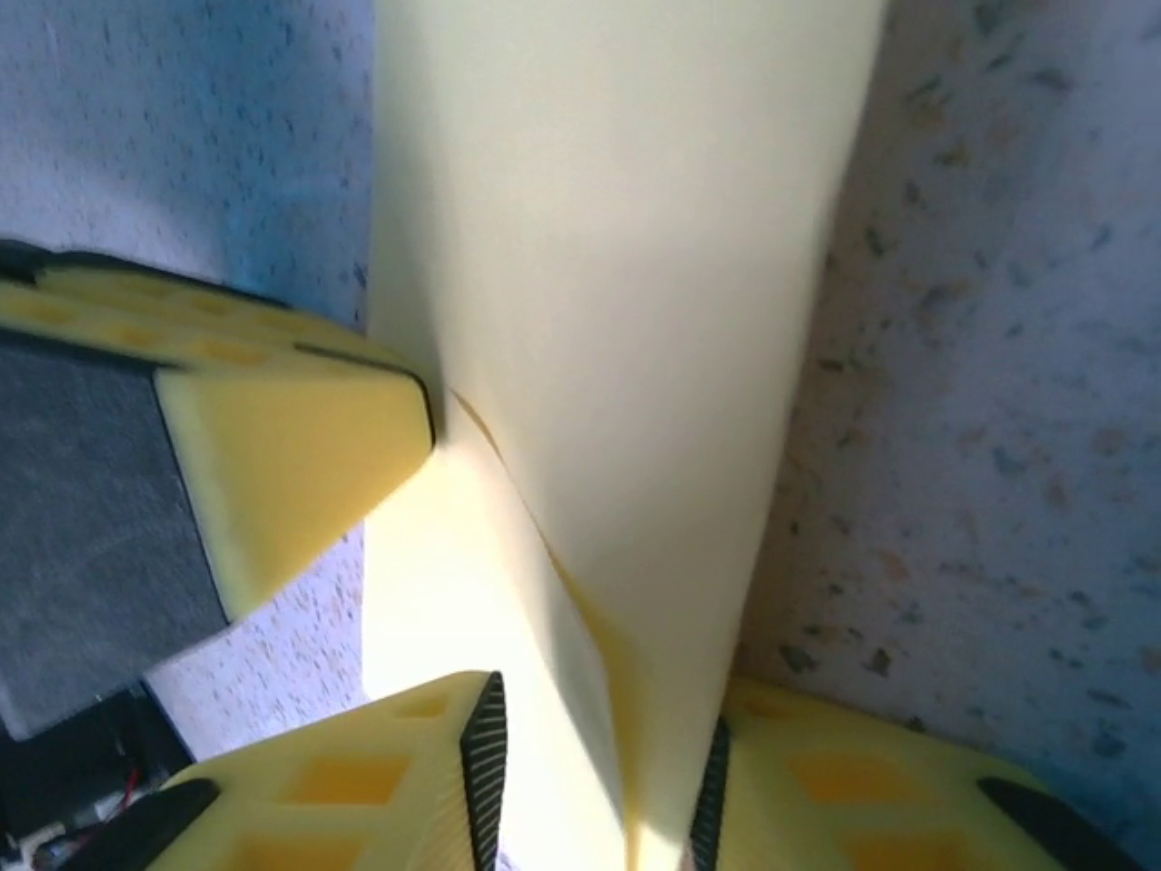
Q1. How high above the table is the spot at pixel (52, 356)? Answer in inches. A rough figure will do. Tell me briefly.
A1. It's 2 in up.

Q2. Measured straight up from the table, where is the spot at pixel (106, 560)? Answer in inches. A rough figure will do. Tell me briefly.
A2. It's 2 in up.

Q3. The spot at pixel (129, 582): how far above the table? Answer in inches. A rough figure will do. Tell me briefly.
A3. Its height is 2 in.

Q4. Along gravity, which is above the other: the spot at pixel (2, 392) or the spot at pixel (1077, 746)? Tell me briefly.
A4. The spot at pixel (2, 392) is higher.

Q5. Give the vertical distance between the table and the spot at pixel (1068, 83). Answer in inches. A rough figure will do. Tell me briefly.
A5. It's 0 in up.

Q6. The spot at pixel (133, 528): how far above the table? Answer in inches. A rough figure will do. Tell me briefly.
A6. It's 2 in up.

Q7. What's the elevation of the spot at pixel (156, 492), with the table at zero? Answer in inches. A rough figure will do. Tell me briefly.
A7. Its height is 2 in.

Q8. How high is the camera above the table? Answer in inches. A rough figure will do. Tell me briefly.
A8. It's 3 in up.

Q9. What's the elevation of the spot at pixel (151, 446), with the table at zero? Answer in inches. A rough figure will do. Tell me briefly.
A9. Its height is 2 in.

